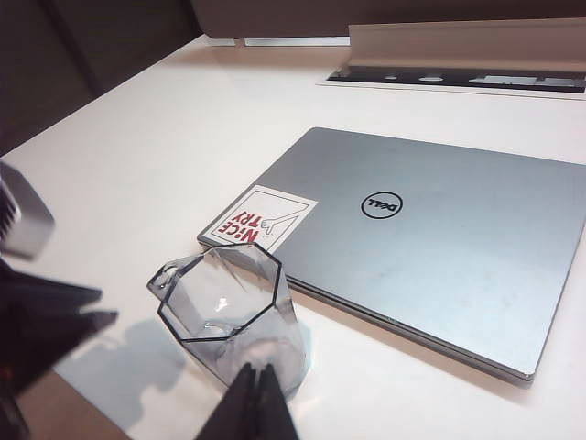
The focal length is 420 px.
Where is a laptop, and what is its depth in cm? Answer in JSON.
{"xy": [430, 238], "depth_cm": 36.0}
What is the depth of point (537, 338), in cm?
27.5
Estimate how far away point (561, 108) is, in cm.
49.0
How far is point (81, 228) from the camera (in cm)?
54.3
